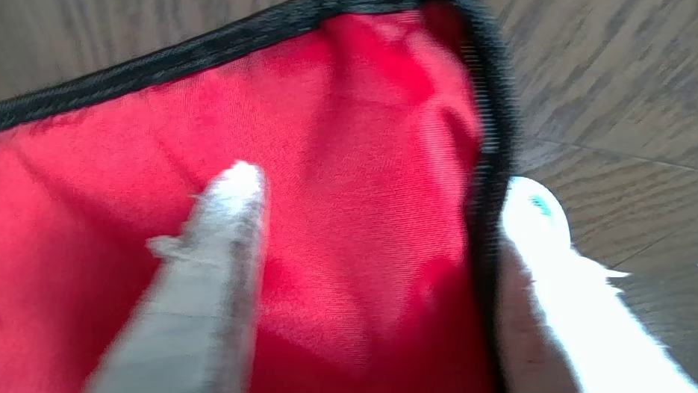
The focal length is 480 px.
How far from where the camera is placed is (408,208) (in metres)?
0.134

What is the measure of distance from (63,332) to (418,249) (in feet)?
0.458

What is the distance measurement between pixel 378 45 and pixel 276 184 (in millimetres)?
50

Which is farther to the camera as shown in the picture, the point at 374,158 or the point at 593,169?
the point at 593,169

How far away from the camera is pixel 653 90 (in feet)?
0.520

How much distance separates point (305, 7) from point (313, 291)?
8.3cm

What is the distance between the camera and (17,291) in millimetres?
181

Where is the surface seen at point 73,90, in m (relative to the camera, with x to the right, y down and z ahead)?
(-0.103, -0.040, 0.176)

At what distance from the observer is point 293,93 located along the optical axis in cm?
14.9

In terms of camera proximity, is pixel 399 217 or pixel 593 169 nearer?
pixel 399 217

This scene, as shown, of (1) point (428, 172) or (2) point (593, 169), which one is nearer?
(1) point (428, 172)

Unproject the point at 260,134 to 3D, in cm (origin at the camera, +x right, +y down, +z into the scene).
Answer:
(-2.8, -1.9, 15.1)

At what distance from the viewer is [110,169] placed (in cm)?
17.0

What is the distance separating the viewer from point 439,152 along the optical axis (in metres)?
0.134

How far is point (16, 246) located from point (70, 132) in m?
0.052

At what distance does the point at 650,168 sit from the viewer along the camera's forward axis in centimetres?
18.8

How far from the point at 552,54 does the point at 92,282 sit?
177 mm

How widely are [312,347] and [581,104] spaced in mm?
119

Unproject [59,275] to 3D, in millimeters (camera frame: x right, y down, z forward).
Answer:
(-111, 30, 178)

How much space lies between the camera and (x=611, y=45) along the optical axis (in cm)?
14.8

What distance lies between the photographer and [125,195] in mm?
169
